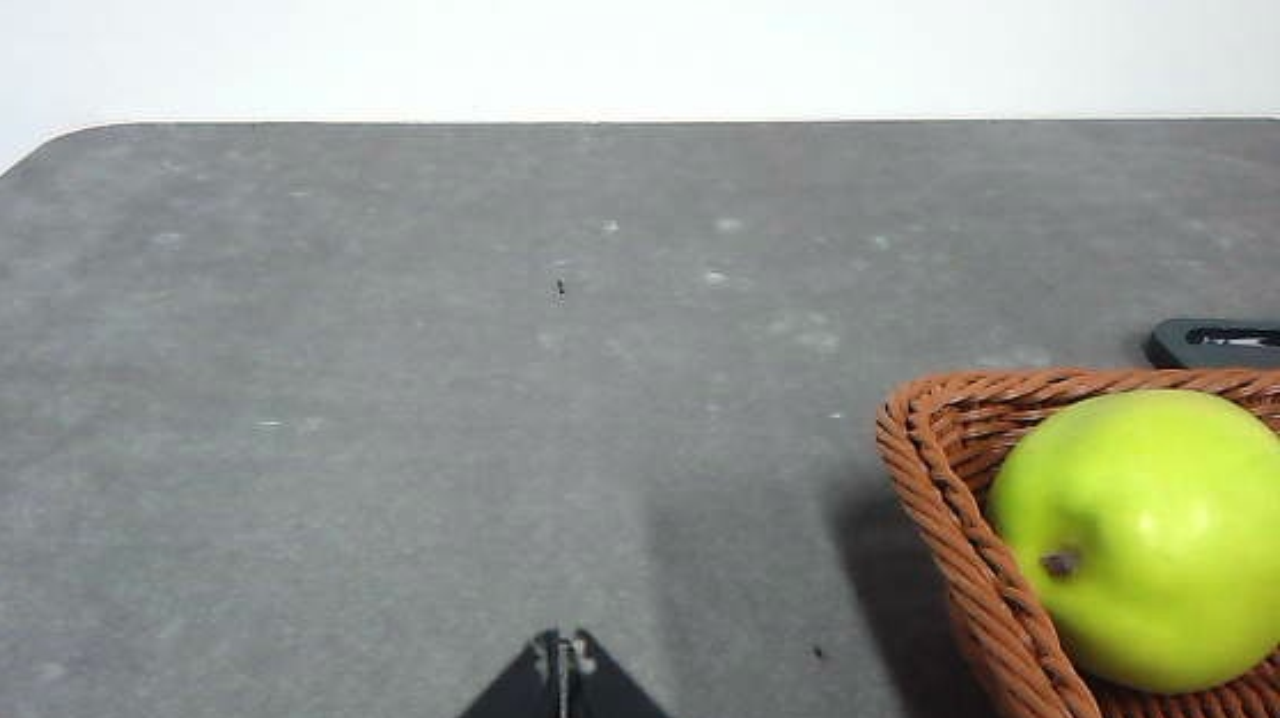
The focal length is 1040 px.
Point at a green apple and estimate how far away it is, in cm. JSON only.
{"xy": [1134, 505], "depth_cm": 23.1}
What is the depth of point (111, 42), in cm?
68.6
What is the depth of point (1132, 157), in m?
0.673
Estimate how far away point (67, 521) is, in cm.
34.9
